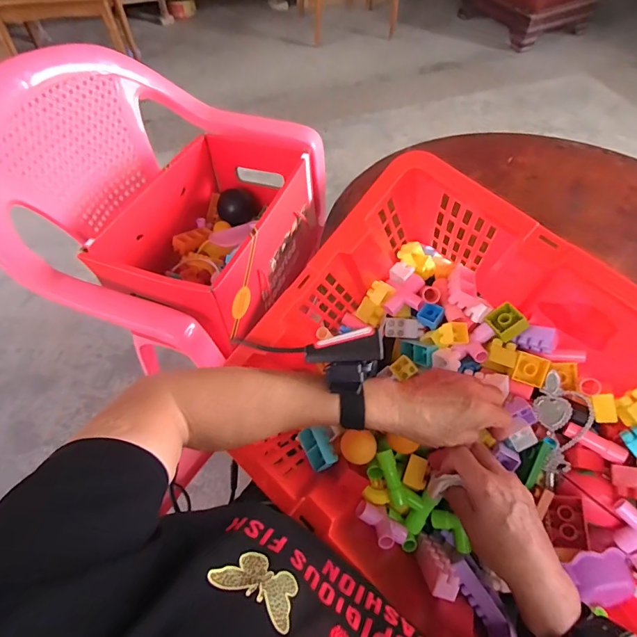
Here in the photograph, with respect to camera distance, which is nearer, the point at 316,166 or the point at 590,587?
the point at 590,587

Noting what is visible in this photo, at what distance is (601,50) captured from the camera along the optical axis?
2040mm

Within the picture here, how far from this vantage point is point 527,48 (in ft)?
6.646

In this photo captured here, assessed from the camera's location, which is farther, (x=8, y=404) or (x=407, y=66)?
(x=407, y=66)

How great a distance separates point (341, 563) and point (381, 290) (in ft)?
0.941

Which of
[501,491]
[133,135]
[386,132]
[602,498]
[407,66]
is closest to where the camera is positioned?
[501,491]

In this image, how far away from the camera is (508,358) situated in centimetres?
45.1

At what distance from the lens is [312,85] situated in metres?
1.939

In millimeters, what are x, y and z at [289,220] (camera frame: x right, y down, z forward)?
(-50, -170, 724)

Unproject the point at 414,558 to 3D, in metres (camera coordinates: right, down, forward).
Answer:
(0.099, 0.248, 0.430)

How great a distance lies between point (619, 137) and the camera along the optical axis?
1645 millimetres

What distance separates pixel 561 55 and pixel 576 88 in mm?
303

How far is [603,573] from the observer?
1.261ft

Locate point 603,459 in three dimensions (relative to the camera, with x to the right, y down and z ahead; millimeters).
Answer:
(283, 140, 412)

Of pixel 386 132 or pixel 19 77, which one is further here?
pixel 386 132

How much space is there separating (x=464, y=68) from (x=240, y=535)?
228.4cm

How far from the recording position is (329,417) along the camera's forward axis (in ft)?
1.201

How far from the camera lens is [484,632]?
1.303 feet

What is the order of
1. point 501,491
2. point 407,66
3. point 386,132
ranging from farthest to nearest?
point 407,66 > point 386,132 > point 501,491

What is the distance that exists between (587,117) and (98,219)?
1920 millimetres

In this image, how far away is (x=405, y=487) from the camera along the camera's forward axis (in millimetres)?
442

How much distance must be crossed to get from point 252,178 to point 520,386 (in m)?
0.637

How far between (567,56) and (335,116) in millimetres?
1235
